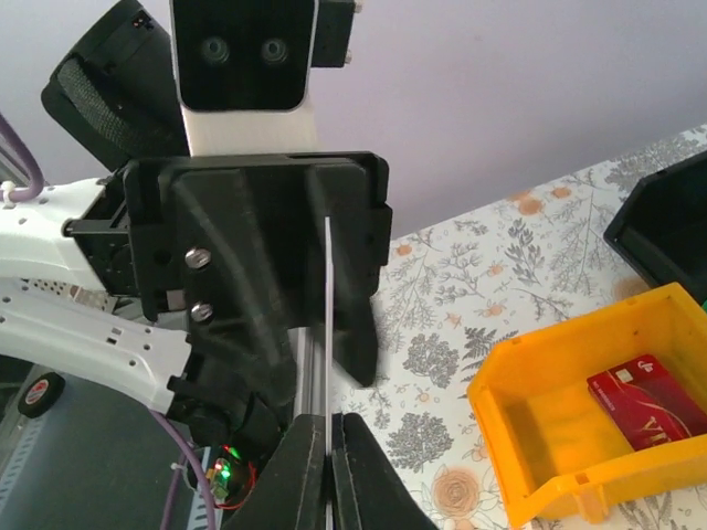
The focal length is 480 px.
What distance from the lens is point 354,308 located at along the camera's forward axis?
4.98 inches

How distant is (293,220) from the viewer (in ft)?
0.56

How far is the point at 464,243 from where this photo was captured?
0.60 metres

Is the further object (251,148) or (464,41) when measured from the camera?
(464,41)

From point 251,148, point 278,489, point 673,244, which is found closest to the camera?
point 278,489

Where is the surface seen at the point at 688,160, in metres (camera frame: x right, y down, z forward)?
(0.299, -0.093, 0.439)

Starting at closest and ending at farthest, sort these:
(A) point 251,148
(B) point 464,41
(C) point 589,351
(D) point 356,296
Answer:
(D) point 356,296 → (A) point 251,148 → (C) point 589,351 → (B) point 464,41

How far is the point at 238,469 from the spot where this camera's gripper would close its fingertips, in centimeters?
43.3

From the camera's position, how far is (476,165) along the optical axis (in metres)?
0.65

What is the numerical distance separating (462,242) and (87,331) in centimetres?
42.9

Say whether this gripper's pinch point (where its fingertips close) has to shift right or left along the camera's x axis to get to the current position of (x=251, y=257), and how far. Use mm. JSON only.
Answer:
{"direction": "left", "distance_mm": 25}

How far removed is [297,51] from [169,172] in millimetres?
57

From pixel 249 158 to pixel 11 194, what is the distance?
0.23 m

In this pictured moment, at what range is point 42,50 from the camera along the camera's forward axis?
52.0 centimetres

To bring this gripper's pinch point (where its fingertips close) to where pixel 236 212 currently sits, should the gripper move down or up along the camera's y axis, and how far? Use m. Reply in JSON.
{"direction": "up", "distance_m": 0.050}

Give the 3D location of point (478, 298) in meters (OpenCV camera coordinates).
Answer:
(0.138, 0.037, 0.532)

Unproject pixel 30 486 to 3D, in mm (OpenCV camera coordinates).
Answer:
(-449, 308, 624)

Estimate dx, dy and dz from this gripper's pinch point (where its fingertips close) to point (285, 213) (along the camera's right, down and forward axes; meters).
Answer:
(-0.021, -0.053, 0.074)

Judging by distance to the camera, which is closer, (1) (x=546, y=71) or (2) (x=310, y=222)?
(2) (x=310, y=222)

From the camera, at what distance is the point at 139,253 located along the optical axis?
0.560ft

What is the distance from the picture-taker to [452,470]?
41.5 cm

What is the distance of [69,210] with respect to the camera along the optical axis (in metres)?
0.28

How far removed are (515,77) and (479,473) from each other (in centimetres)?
43.6

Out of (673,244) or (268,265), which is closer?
(268,265)

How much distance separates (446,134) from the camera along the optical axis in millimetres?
615

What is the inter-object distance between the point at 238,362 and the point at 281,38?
10.1 centimetres

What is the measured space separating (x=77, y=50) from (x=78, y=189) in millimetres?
124
